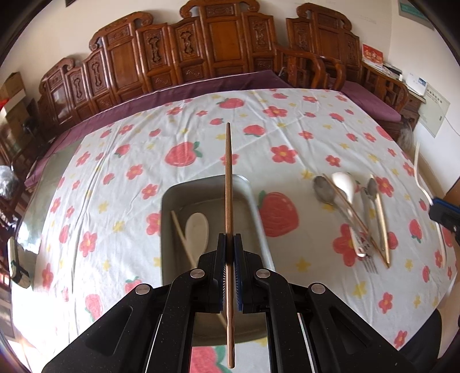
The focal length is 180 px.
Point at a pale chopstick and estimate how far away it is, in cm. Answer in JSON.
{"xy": [181, 237], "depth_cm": 23.3}
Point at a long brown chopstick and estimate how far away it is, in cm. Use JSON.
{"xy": [228, 172], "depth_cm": 14.8}
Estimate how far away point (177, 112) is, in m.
0.481
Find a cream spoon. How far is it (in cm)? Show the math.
Position in the image: (197, 229)
Edge pixels: (185, 240), (208, 240)
Apparent size = 208 - 185 = 23 px
Real size ≈ 3.1 cm
Depth = focal length · real size / apparent size = 180 · 3.1 / 23 = 24.3 cm
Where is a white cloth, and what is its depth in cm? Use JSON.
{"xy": [144, 138], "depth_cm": 42.0}
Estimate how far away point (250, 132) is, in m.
0.386
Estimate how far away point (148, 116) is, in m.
0.495
